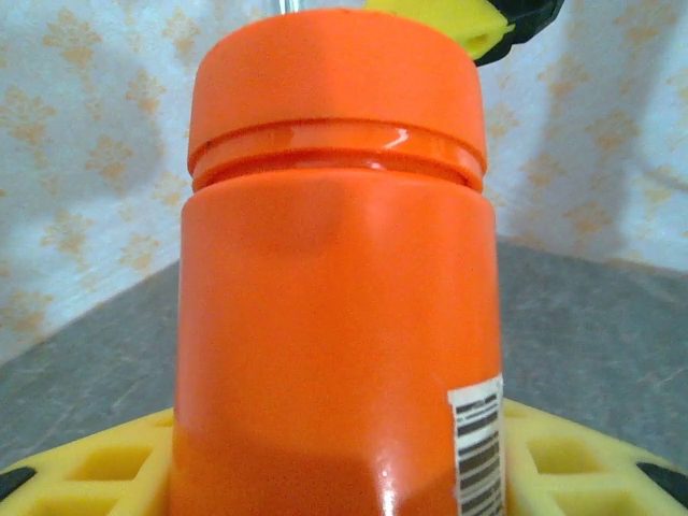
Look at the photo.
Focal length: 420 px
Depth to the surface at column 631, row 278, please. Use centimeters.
52.6 cm
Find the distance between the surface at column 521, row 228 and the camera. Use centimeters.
65.4 cm
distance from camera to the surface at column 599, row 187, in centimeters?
57.7 cm
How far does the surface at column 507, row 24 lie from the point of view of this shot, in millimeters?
162 mm
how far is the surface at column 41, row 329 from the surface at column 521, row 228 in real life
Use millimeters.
654 mm
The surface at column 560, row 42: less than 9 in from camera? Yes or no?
no
